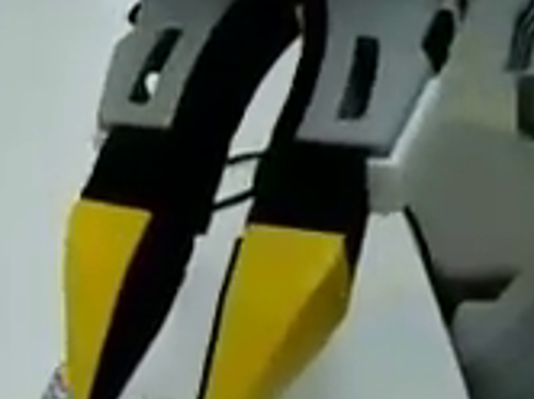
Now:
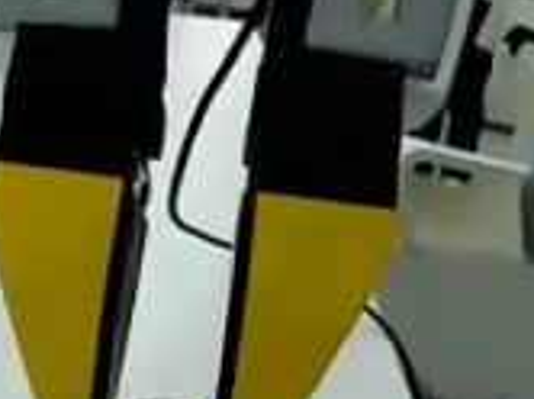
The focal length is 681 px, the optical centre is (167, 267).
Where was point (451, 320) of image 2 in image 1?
[447, 190]
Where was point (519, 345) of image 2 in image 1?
[513, 220]
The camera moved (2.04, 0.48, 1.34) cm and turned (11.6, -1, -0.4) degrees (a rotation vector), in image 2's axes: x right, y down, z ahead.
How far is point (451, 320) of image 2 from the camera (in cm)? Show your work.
In image 1: (447, 190)
Lens distortion: too large to triangulate
Depth: about 98.9 cm
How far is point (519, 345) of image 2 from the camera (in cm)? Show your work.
In image 1: (513, 220)
Lens distortion: too large to triangulate
Depth: about 94.4 cm
